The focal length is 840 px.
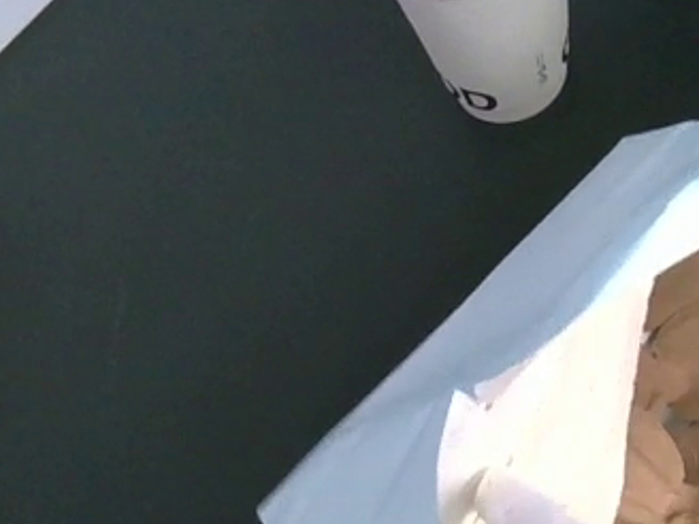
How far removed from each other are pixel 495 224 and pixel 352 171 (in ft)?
0.285

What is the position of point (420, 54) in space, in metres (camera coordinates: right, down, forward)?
(0.040, -0.113, 0.473)

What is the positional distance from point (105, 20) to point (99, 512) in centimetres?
31.9

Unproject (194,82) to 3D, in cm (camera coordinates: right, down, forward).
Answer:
(-8.9, -10.5, 52.4)

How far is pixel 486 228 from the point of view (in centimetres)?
41.3

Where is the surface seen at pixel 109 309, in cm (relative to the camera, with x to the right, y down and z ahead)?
(-12.9, 2.7, 47.4)

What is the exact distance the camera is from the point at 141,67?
1.789 feet

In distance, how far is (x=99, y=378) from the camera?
0.456 metres

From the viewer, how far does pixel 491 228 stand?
1.352 feet

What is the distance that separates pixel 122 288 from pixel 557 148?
245 millimetres

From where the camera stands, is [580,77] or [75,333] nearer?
[580,77]

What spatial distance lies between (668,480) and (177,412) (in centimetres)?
25.1

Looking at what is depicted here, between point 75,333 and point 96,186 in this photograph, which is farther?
point 96,186

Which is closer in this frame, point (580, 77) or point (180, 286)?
point (580, 77)

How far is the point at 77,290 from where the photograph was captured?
487 millimetres

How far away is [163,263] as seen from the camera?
0.474 meters

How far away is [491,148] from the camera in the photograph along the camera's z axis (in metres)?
0.432

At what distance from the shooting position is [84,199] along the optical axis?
0.515m

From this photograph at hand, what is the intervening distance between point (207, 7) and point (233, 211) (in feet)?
0.494

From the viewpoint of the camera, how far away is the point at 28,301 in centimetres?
49.7

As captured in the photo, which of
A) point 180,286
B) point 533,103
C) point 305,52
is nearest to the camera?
point 533,103

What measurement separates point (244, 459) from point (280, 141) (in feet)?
0.584

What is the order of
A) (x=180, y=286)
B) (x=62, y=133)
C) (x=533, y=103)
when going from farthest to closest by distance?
1. (x=62, y=133)
2. (x=180, y=286)
3. (x=533, y=103)
